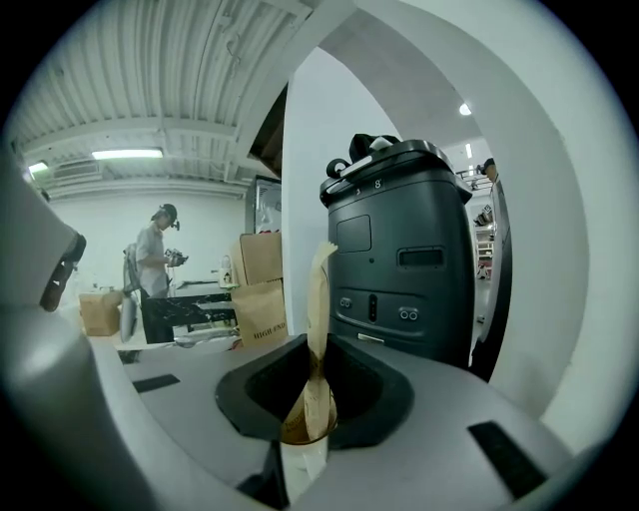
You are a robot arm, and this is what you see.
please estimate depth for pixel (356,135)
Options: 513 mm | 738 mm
513 mm
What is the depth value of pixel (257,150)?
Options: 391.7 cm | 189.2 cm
189.2 cm
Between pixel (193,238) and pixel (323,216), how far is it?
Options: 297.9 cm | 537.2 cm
297.9 cm
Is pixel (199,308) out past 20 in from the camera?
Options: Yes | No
Yes
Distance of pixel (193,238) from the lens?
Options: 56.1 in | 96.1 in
96.1 in
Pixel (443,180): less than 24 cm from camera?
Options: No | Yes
No
